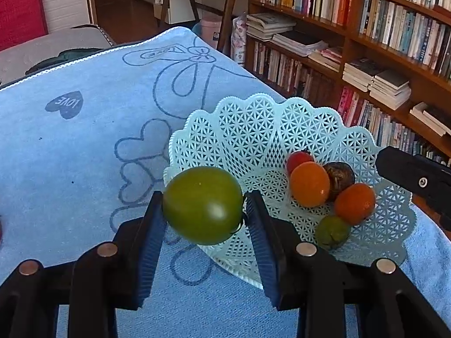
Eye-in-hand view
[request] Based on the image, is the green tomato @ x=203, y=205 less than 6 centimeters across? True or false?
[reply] True
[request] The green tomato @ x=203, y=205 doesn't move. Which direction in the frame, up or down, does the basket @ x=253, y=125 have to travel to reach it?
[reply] Down
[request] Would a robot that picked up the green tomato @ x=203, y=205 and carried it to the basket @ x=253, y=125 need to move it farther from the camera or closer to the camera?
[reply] Farther
